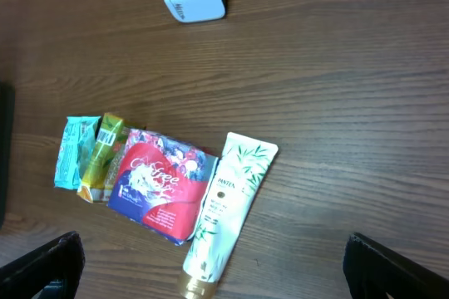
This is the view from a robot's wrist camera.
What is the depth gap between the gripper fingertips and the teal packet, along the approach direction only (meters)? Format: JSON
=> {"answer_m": 0.351}
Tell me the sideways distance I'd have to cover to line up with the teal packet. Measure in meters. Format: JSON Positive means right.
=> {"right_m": -0.231}
